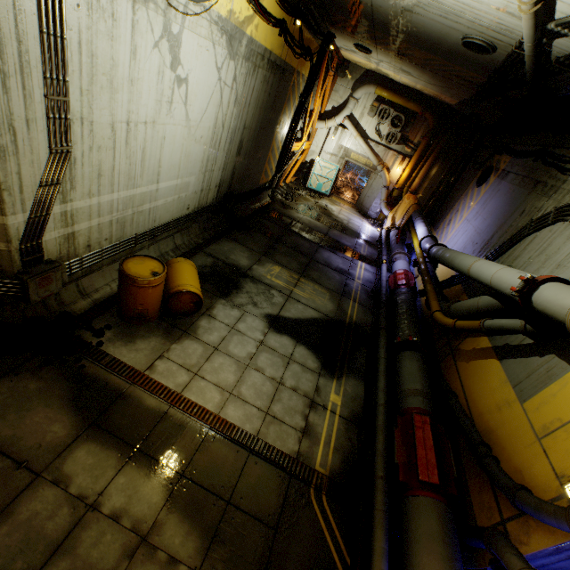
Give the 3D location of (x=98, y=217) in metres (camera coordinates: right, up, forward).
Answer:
(-3.45, 1.24, 5.27)

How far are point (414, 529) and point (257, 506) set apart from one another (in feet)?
7.30

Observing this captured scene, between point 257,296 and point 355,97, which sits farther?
point 355,97

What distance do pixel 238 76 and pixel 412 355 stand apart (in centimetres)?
828

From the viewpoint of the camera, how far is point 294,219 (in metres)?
13.7

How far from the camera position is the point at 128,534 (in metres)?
3.36

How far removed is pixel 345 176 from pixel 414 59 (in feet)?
54.0

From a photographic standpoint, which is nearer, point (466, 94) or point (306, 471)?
point (306, 471)

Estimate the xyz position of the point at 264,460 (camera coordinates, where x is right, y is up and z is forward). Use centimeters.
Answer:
(-32, -281, 457)

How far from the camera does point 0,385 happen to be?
407cm

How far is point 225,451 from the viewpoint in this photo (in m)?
4.45

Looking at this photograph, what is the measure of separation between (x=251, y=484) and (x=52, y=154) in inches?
217

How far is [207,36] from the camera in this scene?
5652 mm

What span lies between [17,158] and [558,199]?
9998 millimetres

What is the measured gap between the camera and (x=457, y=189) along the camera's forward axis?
13.4m

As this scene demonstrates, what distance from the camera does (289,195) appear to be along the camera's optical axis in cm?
1633

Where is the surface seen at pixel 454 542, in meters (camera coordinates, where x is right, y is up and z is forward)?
(2.30, -3.50, 3.87)

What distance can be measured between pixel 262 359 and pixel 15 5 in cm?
600

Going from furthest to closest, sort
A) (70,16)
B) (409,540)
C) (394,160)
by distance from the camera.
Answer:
(394,160)
(409,540)
(70,16)

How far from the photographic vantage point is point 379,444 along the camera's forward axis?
17.1ft

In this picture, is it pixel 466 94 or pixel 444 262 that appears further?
pixel 466 94

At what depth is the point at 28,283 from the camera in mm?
4367

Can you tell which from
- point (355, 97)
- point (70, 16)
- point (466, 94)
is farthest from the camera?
point (355, 97)
